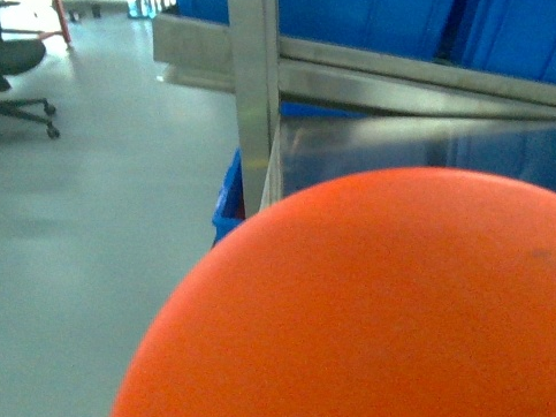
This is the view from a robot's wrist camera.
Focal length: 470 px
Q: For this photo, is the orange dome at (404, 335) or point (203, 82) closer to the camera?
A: In the depth comparison of the orange dome at (404, 335) and point (203, 82), the closer one is the orange dome at (404, 335).
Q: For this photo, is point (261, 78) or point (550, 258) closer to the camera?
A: In the depth comparison of point (261, 78) and point (550, 258), the closer one is point (550, 258).
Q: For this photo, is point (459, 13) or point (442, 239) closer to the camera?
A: In the depth comparison of point (459, 13) and point (442, 239), the closer one is point (442, 239).
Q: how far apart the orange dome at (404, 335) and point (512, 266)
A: The orange dome at (404, 335) and point (512, 266) sit about 2 centimetres from each other.
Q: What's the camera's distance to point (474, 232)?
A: The camera's distance to point (474, 232) comes out to 8 centimetres.
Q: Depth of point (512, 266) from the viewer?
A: Point (512, 266) has a depth from the camera of 7 centimetres.
